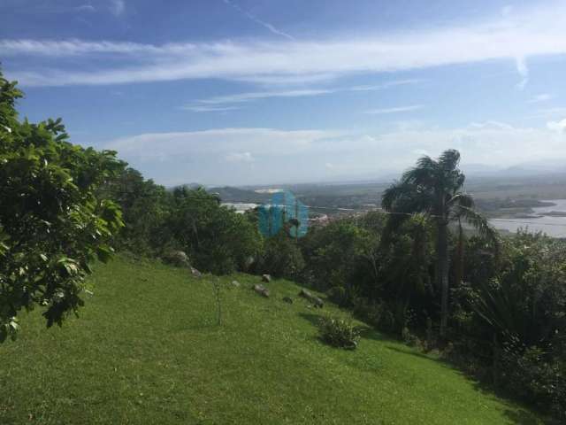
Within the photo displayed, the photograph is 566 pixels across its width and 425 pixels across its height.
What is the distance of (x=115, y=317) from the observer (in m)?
8.99

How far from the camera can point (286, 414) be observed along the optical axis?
5840mm

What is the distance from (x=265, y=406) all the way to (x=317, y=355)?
9.96ft

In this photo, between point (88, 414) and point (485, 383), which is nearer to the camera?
point (88, 414)

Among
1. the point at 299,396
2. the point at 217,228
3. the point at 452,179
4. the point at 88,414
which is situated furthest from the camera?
the point at 217,228

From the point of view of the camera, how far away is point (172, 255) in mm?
18031

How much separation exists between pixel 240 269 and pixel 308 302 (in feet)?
22.3

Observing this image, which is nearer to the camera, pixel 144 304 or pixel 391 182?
pixel 144 304

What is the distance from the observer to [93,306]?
9500 millimetres

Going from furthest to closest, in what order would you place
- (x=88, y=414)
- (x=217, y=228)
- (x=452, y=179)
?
(x=217, y=228)
(x=452, y=179)
(x=88, y=414)

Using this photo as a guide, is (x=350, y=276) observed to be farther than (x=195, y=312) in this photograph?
Yes

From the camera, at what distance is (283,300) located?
15.9 meters

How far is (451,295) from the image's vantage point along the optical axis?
56.4ft

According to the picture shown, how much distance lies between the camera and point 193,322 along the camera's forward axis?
9.64 meters

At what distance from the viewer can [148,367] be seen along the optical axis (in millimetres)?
6625

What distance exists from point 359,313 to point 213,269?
6765 mm

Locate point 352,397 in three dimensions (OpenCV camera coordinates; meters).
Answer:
(1.13, 3.01, 6.83)

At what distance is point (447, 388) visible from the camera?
9531mm

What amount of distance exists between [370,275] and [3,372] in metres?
16.7

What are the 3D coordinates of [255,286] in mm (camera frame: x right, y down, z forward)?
(-1090, 2889, 16375)

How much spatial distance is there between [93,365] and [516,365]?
10.8 m

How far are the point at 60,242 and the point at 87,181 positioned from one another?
1.78 ft

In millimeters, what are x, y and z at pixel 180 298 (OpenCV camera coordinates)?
(-2902, 2450, 11891)
